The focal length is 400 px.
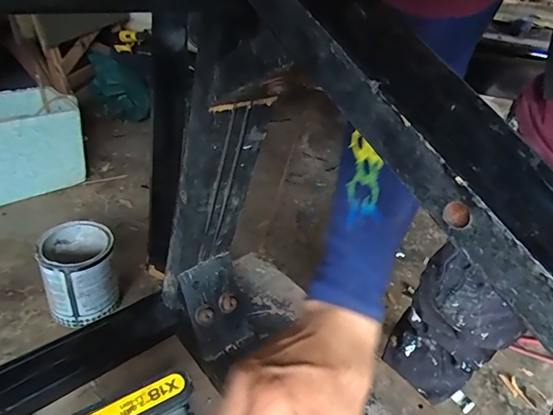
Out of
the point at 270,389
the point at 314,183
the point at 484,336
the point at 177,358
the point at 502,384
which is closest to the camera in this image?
the point at 270,389

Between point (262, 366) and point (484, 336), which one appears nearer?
point (262, 366)

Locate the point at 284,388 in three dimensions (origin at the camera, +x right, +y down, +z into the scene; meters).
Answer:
(0.005, 0.111, 0.246)

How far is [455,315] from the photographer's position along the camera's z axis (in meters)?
0.524

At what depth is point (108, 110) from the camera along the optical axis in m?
1.916

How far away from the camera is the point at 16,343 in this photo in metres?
0.935

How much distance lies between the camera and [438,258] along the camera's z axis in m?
0.576

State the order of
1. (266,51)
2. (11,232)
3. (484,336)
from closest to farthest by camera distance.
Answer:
(266,51), (484,336), (11,232)

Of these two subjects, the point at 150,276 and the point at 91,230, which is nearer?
the point at 91,230

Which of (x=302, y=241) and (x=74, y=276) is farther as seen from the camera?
(x=302, y=241)

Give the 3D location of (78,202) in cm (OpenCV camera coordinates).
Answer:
(-68.3, -1.6, 138.3)

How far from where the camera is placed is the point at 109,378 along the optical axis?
1.395 ft

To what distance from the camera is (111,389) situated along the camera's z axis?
418 millimetres

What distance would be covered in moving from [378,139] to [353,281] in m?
0.152

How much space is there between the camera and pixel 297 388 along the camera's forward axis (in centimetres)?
24.8

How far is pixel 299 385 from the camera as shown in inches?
9.80

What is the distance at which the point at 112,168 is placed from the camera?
1649mm

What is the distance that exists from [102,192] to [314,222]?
784 millimetres

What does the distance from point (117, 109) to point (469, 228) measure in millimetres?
1971

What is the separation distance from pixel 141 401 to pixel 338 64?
0.954 ft

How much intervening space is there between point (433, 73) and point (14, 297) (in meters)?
1.179

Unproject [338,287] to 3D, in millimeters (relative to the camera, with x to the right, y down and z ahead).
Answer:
(47, 61, 304)

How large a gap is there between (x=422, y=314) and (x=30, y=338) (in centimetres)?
89.3
